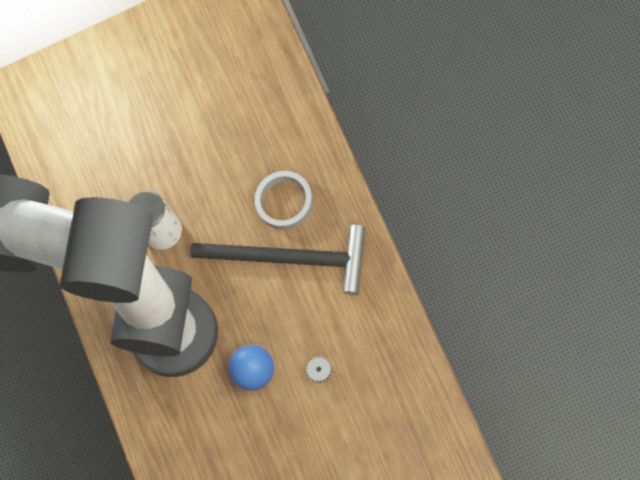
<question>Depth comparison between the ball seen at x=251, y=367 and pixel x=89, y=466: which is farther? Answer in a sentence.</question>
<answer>Out of the ball seen at x=251, y=367 and pixel x=89, y=466, the one further from the camera is pixel x=89, y=466.</answer>
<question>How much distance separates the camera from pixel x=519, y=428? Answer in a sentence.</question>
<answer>The depth of pixel x=519, y=428 is 3.61 metres.</answer>
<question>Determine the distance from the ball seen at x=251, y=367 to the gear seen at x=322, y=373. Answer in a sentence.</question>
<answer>The straight-line distance between the ball seen at x=251, y=367 and the gear seen at x=322, y=373 is 0.12 metres.</answer>
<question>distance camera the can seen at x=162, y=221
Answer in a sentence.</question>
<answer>The camera is separated from the can seen at x=162, y=221 by 2.99 metres.</answer>
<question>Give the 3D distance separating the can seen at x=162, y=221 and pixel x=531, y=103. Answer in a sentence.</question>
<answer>distance from the can seen at x=162, y=221 to pixel x=531, y=103 is roughly 1.09 metres</answer>
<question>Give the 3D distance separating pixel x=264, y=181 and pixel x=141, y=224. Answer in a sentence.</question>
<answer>The segment joining pixel x=264, y=181 and pixel x=141, y=224 has a length of 0.55 metres.</answer>
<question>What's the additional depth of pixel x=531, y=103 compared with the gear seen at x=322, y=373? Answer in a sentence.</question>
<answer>In this image, pixel x=531, y=103 is behind the gear seen at x=322, y=373 by roughly 0.83 metres.</answer>
